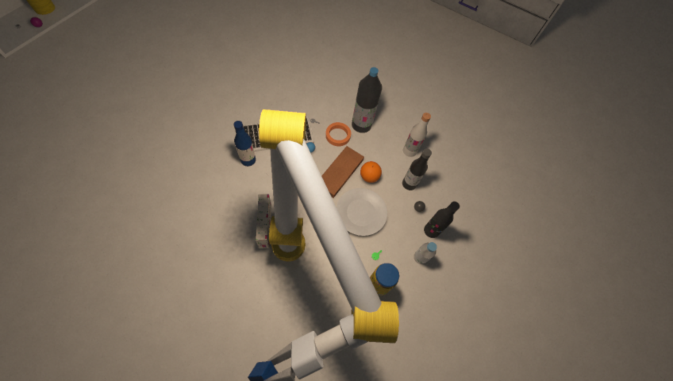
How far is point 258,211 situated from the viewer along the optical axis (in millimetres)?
1190

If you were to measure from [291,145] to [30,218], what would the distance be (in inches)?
42.30

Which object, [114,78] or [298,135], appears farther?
[114,78]

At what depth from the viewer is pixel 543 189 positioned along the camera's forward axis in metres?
1.43

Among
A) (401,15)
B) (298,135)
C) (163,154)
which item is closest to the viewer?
(298,135)

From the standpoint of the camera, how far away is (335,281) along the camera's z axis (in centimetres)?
119.6

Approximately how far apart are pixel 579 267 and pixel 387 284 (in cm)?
77.6

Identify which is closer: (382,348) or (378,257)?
(382,348)

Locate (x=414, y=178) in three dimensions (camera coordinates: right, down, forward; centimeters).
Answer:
(28.9, -4.3, 129.2)

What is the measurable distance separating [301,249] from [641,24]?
7.511 ft

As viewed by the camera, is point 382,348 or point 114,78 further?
point 114,78

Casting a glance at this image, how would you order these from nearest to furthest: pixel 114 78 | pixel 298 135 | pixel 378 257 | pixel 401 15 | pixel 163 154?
1. pixel 298 135
2. pixel 378 257
3. pixel 163 154
4. pixel 114 78
5. pixel 401 15

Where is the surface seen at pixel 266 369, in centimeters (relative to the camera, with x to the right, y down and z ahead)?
(-15.7, 40.1, 78.2)

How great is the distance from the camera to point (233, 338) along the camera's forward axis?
3.586ft

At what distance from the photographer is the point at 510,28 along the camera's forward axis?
1.78 m

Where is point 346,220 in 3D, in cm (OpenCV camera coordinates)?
(3.7, 11.0, 128.9)

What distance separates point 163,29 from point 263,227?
116.7 centimetres

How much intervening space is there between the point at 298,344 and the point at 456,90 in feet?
4.36

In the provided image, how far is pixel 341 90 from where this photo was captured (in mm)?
1578

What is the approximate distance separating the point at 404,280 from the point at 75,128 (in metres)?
1.40

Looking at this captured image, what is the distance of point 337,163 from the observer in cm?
137.2

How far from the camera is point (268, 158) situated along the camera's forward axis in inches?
54.76

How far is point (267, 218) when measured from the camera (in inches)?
46.53
